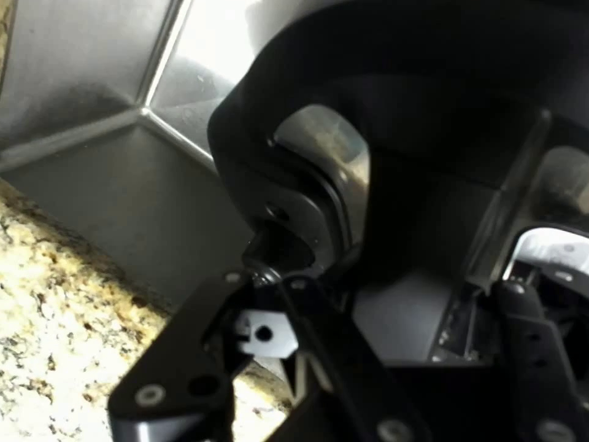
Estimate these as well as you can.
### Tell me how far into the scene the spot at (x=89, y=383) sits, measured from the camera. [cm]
I'd estimate 25.9 cm.

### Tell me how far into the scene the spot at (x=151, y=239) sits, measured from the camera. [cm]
I'd estimate 26.3 cm.

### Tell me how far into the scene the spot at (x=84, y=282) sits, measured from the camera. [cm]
I'd estimate 22.5 cm.

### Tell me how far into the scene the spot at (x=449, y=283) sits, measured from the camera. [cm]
I'd estimate 12.8 cm.

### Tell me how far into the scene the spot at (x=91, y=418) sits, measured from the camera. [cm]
I'd estimate 27.4 cm.

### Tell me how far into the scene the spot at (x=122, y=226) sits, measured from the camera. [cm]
I'd estimate 25.8 cm.

